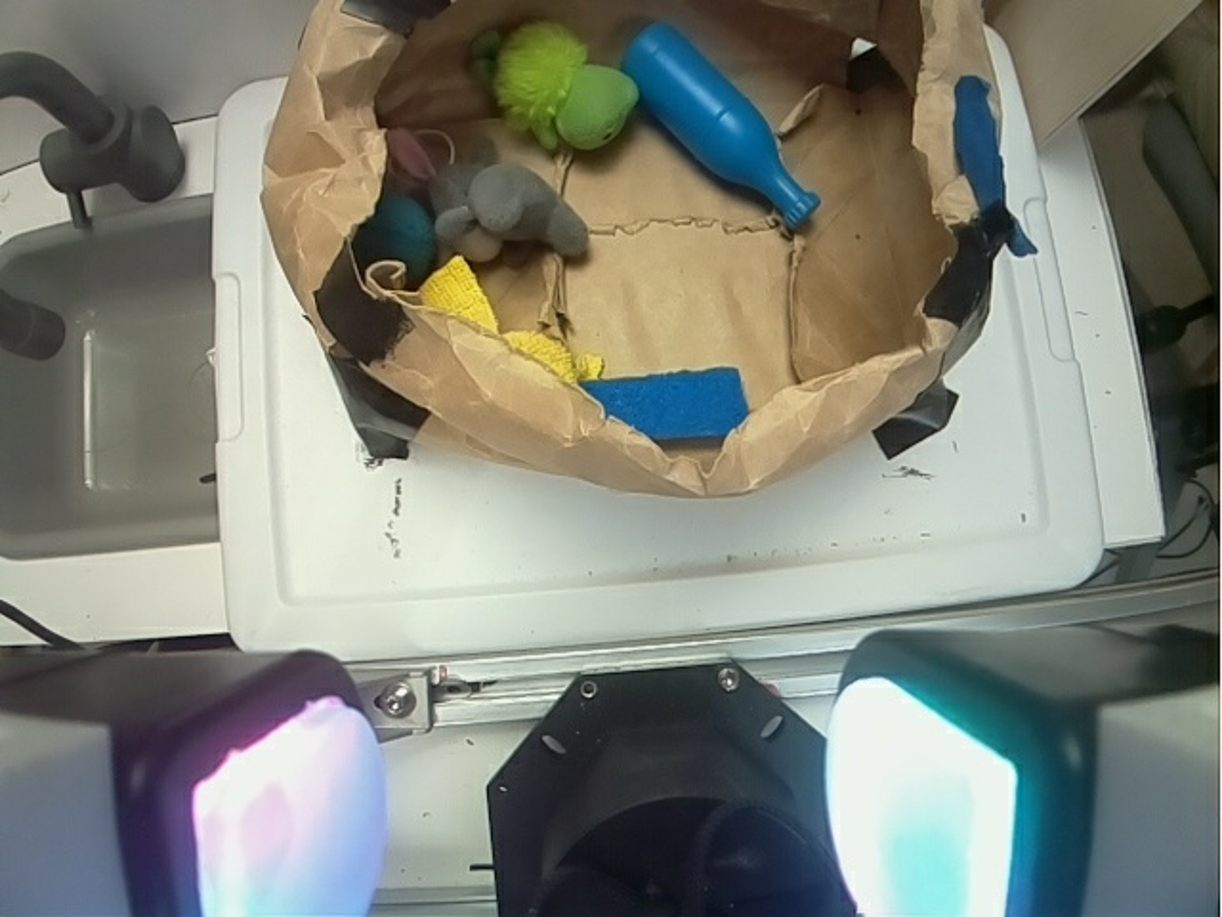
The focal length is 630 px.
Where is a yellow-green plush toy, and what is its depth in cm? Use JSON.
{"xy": [554, 86], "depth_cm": 26.6}
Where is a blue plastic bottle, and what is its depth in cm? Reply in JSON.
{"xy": [716, 117], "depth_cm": 26.7}
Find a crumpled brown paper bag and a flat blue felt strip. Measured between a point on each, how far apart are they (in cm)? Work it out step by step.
Crumpled brown paper bag: pixel (632, 447), depth ≈ 15.6 cm
Flat blue felt strip: pixel (667, 402), depth ≈ 26.5 cm
Gap in the image plane ≈ 3.3 cm
Depth gap = 26.5 − 15.6 = 10.9 cm
Total distance = √(gap in the image plane² + depth gap²) = √(3.3² + 10.9²) = 11.4 cm
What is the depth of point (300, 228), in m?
0.184
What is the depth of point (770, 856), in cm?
19.5
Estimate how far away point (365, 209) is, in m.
0.187
